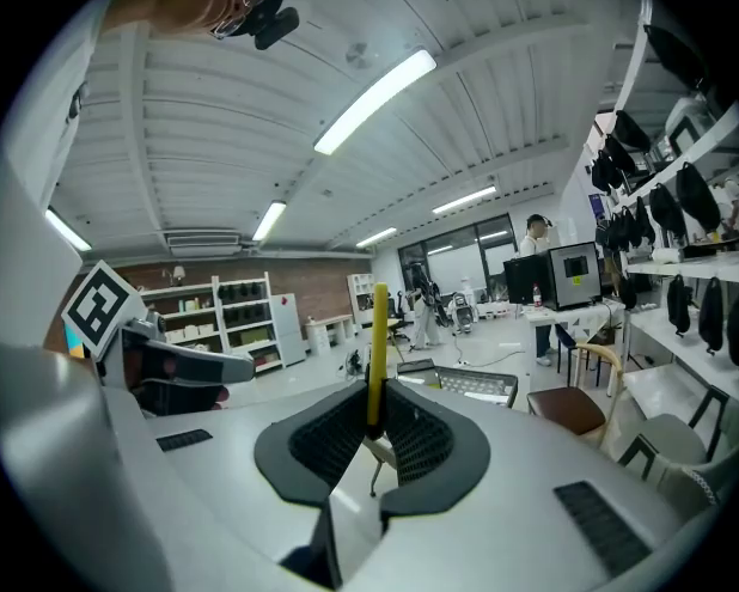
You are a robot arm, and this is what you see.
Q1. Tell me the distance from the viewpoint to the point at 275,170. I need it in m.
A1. approximately 1.81 m

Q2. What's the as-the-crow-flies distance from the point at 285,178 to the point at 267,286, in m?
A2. approximately 2.12 m

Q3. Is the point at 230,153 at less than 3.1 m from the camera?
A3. yes

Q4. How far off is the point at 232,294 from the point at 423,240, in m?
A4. approximately 4.90 m

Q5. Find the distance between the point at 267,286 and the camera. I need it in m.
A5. approximately 3.35 m

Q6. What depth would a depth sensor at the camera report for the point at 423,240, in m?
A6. approximately 5.04 m

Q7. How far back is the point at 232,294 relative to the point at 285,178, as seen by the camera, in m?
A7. approximately 0.82 m

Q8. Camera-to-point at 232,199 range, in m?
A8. approximately 2.04 m

